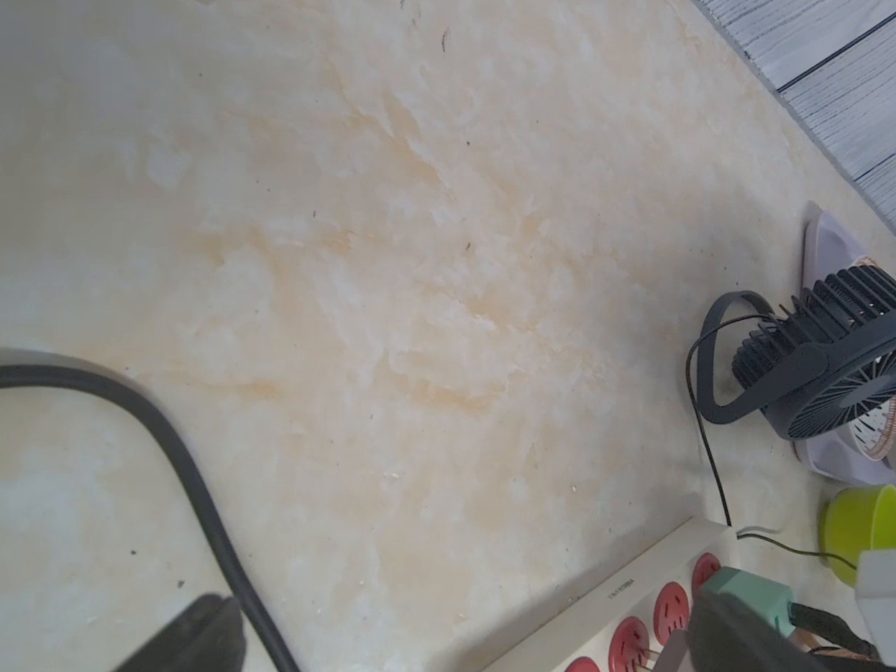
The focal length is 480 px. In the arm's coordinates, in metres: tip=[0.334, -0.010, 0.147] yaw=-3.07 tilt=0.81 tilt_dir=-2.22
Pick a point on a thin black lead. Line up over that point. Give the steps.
Thin black lead: at (713, 461)
Where the gripper would land: (268, 485)
Error right in the image ≈ 0.338 m
Error up in the image ≈ -0.017 m, ignoring height (the point only appears above the landing spot because of the viewpoint)
Image right, in the arm's axes = (cos(yaw), sin(yaw)) = (cos(-3.07), sin(-3.07)) = (-0.997, -0.072)
Image up, in the arm's axes = (-sin(yaw), cos(yaw)) = (0.072, -0.997)
Move = error right × image right + error up × image up = 0.338 × (-0.997, -0.072) + (-0.017) × (0.072, -0.997) = (-0.338, -0.007) m
Goal = tip + move = (0.334, -0.010) + (-0.338, -0.007) = (-0.004, -0.017) m
Distance to move = √((-0.338)² + (-0.007)²) = 0.338 m
Already lined up (within 0.02 m)? 0.338 ≥ 0.02, so no
